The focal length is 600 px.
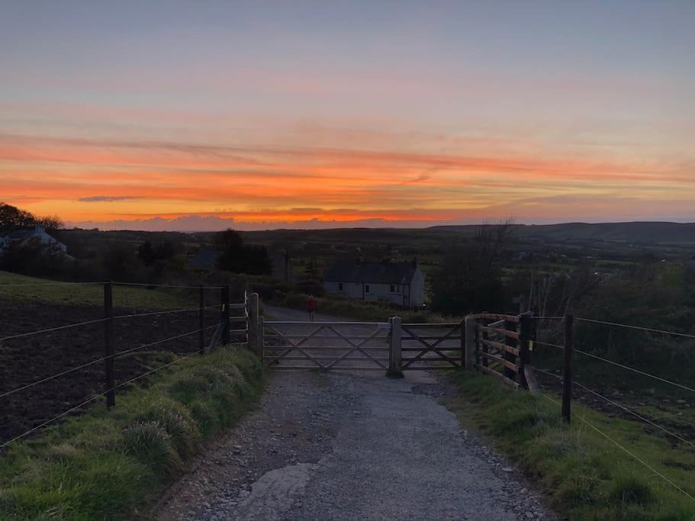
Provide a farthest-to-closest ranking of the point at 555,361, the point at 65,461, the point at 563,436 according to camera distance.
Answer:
the point at 555,361
the point at 563,436
the point at 65,461

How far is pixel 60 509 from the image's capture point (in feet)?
14.3

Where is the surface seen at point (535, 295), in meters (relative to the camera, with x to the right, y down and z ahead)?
(10.71, 2.00, 34.06)

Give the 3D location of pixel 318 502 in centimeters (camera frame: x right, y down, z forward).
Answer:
(-28, 232, 575)

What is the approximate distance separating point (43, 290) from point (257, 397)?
30.0 meters

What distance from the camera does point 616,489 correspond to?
5.30 m

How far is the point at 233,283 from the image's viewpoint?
48594 millimetres

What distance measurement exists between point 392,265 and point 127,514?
67181mm

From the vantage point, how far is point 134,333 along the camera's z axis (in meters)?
18.2

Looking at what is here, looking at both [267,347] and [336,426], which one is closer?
[336,426]

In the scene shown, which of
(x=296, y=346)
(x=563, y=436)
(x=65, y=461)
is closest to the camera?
(x=65, y=461)

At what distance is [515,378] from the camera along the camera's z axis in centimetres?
1118

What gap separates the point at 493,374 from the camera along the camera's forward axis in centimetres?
1268

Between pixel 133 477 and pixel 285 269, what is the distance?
68.3 meters

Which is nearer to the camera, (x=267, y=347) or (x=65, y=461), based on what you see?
(x=65, y=461)

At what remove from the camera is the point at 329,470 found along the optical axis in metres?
6.75

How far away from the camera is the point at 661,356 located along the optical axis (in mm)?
21203

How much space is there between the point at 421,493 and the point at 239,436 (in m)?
2.85

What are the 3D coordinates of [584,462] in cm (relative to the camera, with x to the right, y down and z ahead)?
(243, 207, 612)

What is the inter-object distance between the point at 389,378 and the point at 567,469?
8.30m

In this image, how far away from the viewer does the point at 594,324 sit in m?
22.5

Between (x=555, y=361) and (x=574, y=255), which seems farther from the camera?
(x=574, y=255)

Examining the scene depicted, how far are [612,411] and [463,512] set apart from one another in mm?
11040
